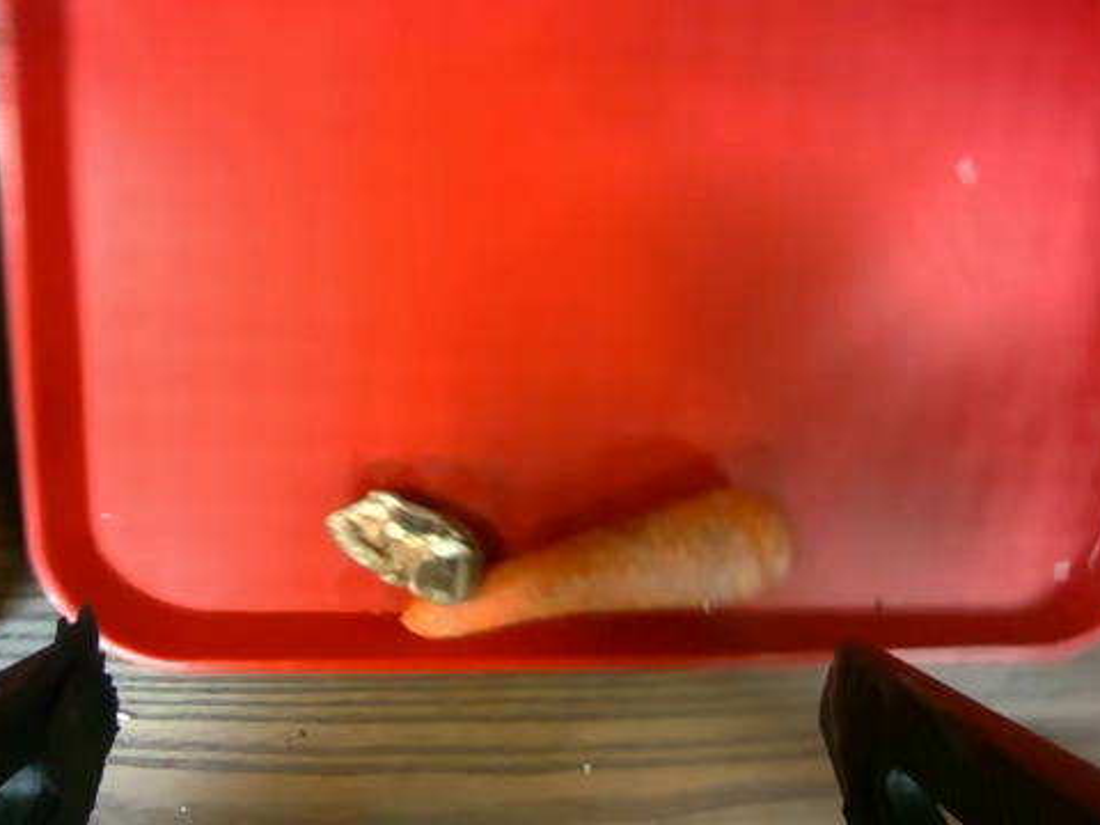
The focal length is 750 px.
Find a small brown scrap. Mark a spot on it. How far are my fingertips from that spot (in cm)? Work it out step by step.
Where the fingertips would meet: pixel (461, 677), depth ≈ 9.5 cm
Small brown scrap: pixel (402, 544), depth ≈ 23.6 cm
Ahead = object depth − fingertip depth = 23.6 − 9.5 = 14.1 cm
Right of the fingertips ≈ -2.0 cm
Down from the fingertips ≈ 0.7 cm
Total distance = √(ahead² + right² + down²) = √(14.1² + (-2.0)² + 0.7²) = 14.3 cm
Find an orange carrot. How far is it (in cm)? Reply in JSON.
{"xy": [617, 562], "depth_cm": 24.3}
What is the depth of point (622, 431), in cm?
25.8
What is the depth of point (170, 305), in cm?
23.0
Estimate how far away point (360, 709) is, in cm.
27.1
